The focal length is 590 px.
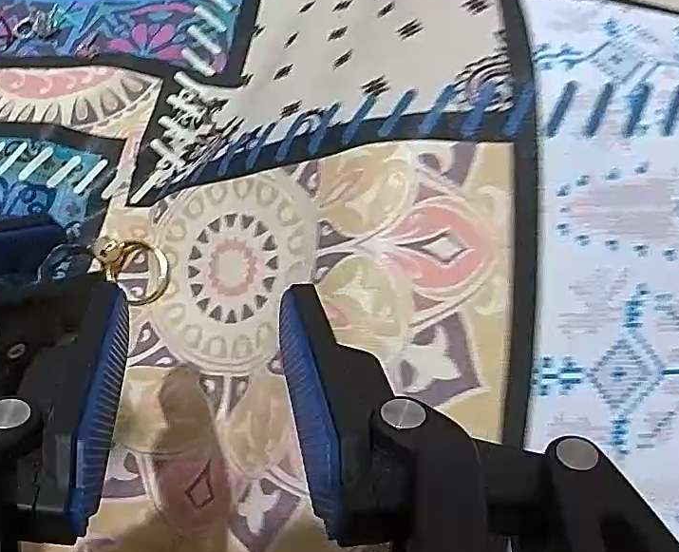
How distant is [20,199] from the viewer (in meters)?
0.172

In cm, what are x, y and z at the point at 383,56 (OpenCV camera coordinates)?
(1.3, -5.8, 15.2)

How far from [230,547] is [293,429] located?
33 millimetres

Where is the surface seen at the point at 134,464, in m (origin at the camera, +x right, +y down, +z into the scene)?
(-0.051, 0.051, 0.143)

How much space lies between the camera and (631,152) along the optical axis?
128 mm

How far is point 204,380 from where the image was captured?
0.499 ft

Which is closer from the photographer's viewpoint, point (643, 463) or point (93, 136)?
point (643, 463)

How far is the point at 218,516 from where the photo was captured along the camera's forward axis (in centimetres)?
13.5

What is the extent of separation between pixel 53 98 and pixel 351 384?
15.8 cm

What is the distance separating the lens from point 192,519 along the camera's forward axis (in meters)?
0.140

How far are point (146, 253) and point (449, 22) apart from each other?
11.1cm

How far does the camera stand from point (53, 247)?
16.9 cm

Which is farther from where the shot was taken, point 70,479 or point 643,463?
point 643,463

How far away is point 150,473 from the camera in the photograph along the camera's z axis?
143 mm

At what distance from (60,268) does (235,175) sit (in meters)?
0.065

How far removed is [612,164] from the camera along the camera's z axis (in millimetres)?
129

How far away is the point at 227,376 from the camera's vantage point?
0.151m

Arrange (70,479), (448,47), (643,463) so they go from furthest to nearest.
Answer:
(448,47)
(643,463)
(70,479)

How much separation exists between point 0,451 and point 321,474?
4.5 cm

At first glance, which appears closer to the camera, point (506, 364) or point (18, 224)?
point (506, 364)

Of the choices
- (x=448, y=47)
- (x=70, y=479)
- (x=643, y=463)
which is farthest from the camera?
(x=448, y=47)

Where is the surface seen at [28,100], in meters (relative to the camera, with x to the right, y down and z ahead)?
(-0.112, -0.062, 0.185)
